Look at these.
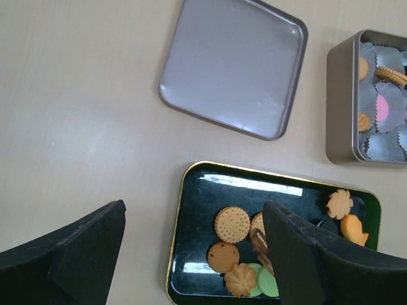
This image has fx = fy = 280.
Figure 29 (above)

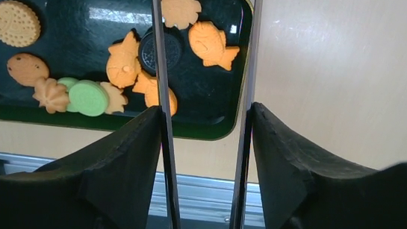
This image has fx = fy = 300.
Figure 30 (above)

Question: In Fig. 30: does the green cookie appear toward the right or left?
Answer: left

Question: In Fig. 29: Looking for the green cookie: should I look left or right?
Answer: right

